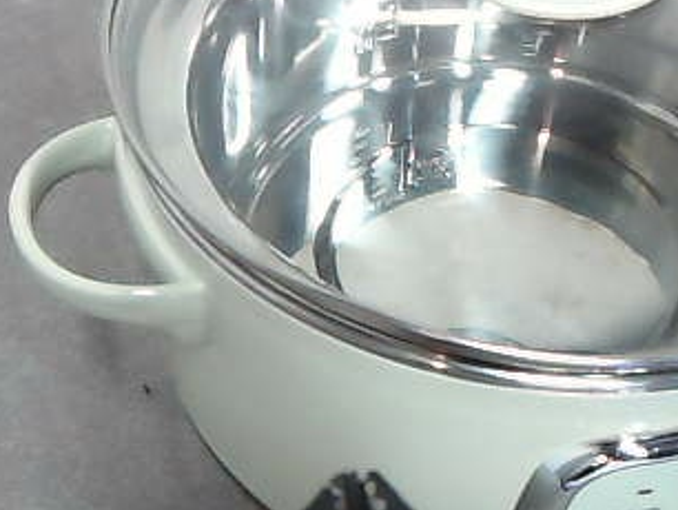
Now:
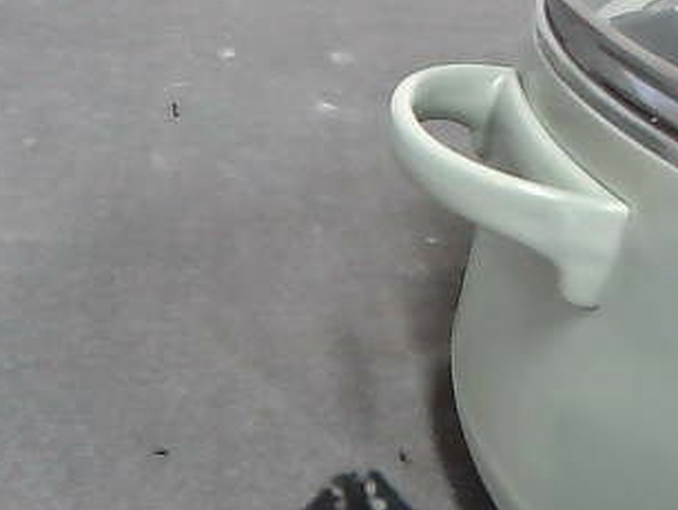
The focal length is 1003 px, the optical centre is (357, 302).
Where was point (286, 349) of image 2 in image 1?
[33, 308]
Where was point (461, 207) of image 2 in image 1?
[76, 307]
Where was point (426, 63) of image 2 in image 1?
out of view
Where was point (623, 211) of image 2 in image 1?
[197, 289]
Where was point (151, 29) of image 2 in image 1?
out of view
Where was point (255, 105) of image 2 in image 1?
out of view
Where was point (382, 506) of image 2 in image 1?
on the gripper
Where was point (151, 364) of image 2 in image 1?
out of view
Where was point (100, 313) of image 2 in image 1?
out of view
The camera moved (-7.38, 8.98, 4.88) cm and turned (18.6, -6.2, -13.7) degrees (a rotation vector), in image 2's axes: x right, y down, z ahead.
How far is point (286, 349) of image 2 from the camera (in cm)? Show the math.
In image 1: (33, 308)
Lens distortion: small
Without the rotation = (33, 308) rotated by (-18.6, 6.2, 13.7) degrees = (106, 570)
Disparity in y = 570 − 349 = 221 px
Pixels from centre = 570 − 302 = 268 px
Depth = (focal length × move down − pixels from centre × move ahead) ÷ disparity = (1003 × 8.98 − 268 × 4.88) ÷ 221 = (9006.94 − 1307.84) ÷ 221 = 7699.1 ÷ 221 = 34.8 cm
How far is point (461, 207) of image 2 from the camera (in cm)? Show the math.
In image 1: (76, 307)
Lens distortion: small
Without the rotation = (76, 307) rotated by (-18.6, 6.2, 13.7) degrees = (147, 581)
Disparity in y = 581 − 207 = 374 px
Pixels from centre = 581 − 302 = 279 px
Depth = (focal length × move down − pixels from centre × move ahead) ÷ disparity = (1003 × 8.98 − 279 × 4.88) ÷ 374 = (9006.94 − 1361.52) ÷ 374 = 7645.42 ÷ 374 = 20.4 cm
